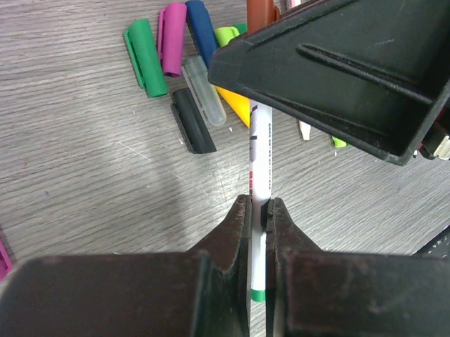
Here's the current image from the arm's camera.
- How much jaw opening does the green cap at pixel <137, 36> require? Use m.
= 0.015
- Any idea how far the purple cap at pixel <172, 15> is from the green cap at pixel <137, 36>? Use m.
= 0.025
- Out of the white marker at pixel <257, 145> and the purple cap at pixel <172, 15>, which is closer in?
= white marker
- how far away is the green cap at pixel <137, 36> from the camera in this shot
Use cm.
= 16.7
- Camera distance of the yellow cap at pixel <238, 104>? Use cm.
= 19.9
